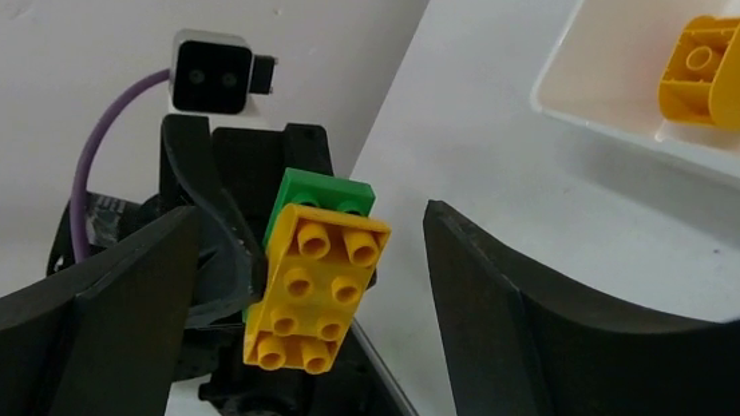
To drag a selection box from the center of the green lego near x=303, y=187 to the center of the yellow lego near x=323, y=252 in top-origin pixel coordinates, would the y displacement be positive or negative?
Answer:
Positive
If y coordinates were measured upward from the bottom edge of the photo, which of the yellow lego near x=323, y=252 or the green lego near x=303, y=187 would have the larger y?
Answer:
The green lego
